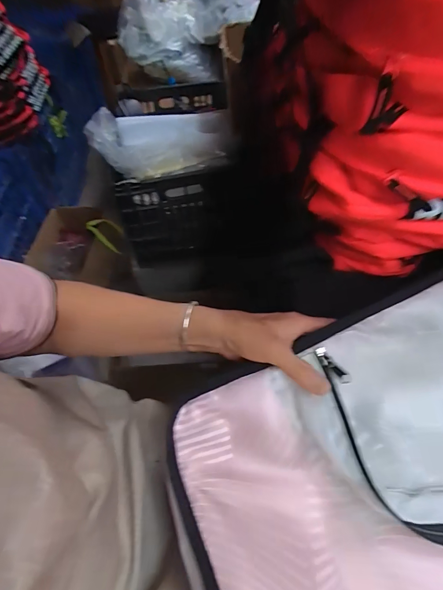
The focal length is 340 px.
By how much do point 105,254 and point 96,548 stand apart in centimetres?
109.8

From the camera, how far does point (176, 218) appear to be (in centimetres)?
83.0

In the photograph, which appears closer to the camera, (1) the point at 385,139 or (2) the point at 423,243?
(1) the point at 385,139

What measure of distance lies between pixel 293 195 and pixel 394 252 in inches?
15.88

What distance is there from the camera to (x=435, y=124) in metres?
0.293

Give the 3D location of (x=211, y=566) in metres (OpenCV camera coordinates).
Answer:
(-0.008, 0.215, 0.267)

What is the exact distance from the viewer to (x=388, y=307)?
1.132 feet

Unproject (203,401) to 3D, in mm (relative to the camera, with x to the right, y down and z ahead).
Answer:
(-18, 106, 337)

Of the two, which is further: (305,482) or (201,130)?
(201,130)

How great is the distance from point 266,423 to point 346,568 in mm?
127

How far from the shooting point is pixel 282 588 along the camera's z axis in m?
0.258

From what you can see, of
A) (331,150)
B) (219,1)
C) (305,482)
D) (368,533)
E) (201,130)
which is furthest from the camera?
(219,1)

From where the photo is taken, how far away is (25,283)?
1.068 feet

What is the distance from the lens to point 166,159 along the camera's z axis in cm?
73.7

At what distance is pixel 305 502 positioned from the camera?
310mm

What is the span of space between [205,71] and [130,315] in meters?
1.102

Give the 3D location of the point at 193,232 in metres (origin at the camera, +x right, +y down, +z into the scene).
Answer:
(-0.071, -0.161, 0.867)

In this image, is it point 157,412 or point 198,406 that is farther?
point 157,412

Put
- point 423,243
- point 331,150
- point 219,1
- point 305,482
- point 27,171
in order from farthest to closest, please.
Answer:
point 27,171, point 219,1, point 423,243, point 331,150, point 305,482

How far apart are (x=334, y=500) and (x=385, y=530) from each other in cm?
4.5

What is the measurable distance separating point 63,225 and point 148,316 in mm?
1227

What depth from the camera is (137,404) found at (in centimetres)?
46.4

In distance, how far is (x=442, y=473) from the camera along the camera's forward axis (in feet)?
0.980
